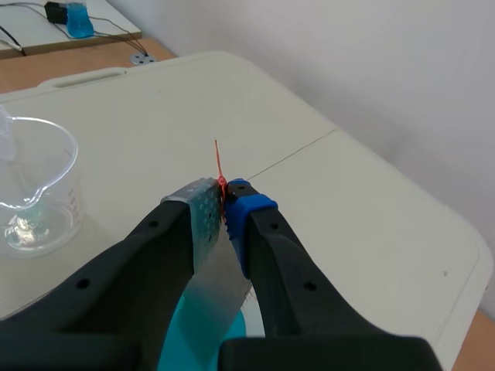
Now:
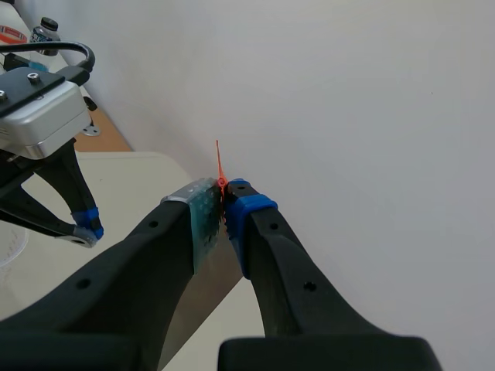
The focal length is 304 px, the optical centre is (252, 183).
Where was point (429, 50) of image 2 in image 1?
out of view
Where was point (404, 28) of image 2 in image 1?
out of view
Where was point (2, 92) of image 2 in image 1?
out of view
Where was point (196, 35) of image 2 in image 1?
out of view
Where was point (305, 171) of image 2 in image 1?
[414, 14]
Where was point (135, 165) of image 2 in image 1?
[195, 68]
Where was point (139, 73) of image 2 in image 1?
out of view
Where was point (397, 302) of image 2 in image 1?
out of view
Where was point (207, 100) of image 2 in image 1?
out of view
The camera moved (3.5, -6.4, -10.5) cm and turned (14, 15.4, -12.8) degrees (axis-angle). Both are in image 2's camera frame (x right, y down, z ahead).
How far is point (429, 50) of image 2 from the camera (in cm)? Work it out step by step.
Match in image 1: out of view, so can't triangulate
Depth by eye ≈ 51.4 cm
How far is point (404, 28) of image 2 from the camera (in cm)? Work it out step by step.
Match in image 1: out of view, so can't triangulate
Depth by eye ≈ 52.9 cm
